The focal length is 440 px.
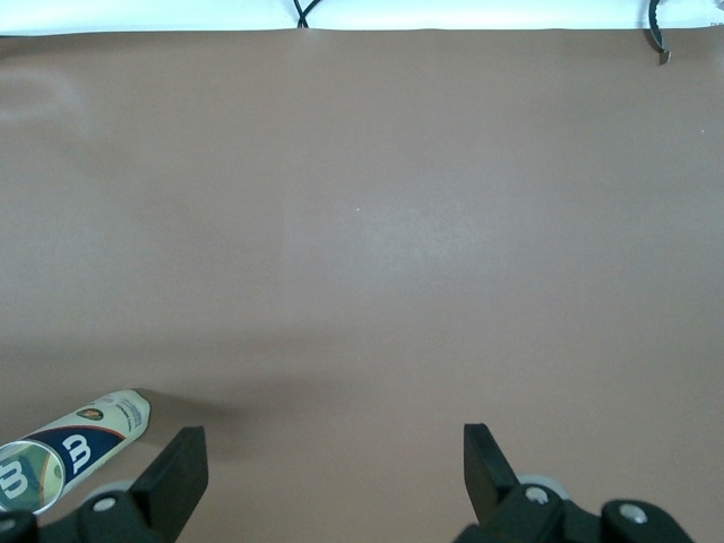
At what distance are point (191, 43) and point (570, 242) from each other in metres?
0.639

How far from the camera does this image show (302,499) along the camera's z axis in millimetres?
633

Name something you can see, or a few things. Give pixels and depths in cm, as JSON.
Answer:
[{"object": "tube", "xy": [70, 448], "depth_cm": 44.7}]

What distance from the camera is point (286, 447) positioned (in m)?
0.634

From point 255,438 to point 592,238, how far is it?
58.3 centimetres

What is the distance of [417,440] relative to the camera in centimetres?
64.2

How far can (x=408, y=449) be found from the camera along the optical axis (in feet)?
2.104

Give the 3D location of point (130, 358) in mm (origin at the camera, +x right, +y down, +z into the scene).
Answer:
(-338, 123, 629)

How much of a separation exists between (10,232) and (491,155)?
71.2cm

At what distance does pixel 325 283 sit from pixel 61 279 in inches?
14.99

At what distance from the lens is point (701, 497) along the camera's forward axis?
0.658m

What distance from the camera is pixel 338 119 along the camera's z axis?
0.649 metres

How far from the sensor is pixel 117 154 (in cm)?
63.4

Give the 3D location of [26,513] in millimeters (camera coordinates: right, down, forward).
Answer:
(-78, 56, 101)

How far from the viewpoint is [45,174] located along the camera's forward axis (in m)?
0.629
